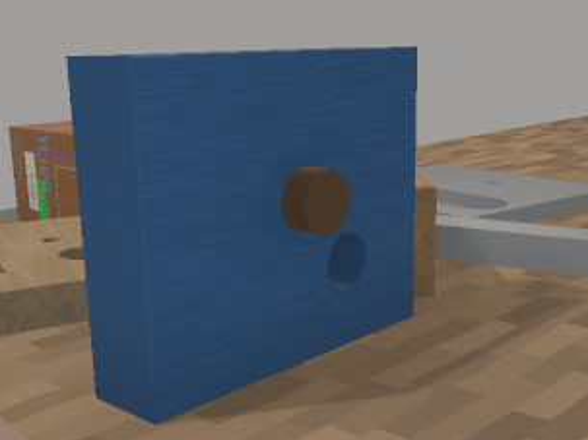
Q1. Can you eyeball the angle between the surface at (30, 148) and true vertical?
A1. Roughly 0 degrees.

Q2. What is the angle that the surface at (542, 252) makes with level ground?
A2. Roughly 90 degrees.

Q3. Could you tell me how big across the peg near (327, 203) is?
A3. Roughly 0.9 inches.

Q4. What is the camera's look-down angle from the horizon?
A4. Roughly 12 degrees.

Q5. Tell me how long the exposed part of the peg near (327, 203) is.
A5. Roughly 0.4 inches.

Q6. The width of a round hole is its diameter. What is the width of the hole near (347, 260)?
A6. Roughly 0.9 inches.

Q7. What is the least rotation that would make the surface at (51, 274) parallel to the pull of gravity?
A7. Roughly 89 degrees.

